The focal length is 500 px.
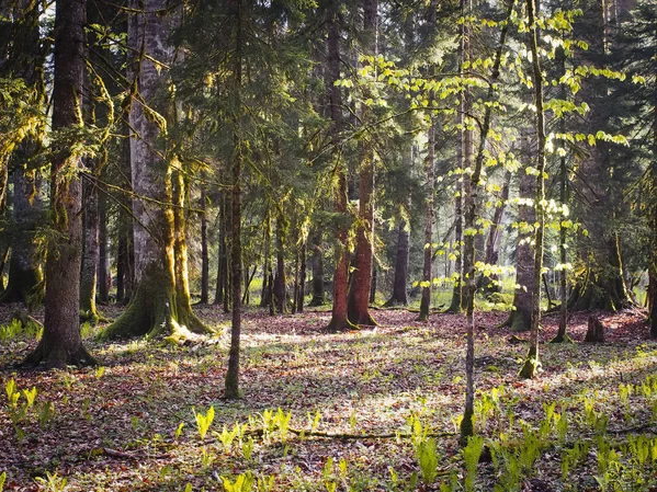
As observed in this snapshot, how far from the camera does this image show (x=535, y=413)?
6.83 metres

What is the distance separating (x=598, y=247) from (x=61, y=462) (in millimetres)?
15111

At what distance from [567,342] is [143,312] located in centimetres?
1070

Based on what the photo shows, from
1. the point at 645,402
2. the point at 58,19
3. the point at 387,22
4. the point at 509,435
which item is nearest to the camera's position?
the point at 509,435

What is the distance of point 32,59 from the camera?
855 cm

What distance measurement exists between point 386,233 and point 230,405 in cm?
2242

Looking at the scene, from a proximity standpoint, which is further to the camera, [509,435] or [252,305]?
[252,305]

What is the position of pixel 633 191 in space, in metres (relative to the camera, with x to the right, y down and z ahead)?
(8.90, -1.60, 14.62)

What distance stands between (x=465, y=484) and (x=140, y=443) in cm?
376

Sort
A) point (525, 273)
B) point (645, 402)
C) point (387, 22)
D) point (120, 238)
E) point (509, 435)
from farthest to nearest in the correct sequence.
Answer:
1. point (387, 22)
2. point (120, 238)
3. point (525, 273)
4. point (645, 402)
5. point (509, 435)

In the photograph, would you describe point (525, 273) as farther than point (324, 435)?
Yes

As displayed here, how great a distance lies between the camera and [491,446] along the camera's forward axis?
16.9 ft

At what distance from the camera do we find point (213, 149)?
25.2ft

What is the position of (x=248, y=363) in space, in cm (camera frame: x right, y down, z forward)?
(-167, 245, 1044)

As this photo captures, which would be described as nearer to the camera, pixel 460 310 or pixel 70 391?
pixel 70 391

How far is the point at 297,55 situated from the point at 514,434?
20.5ft

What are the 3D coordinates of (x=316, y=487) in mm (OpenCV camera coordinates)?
(-115, 2304, 4777)

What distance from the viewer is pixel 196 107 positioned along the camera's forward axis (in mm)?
7916

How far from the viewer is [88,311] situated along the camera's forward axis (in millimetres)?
15023

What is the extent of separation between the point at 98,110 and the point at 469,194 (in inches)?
587

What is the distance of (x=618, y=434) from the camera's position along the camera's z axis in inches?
226

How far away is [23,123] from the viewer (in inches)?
262

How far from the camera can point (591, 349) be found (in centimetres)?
1193
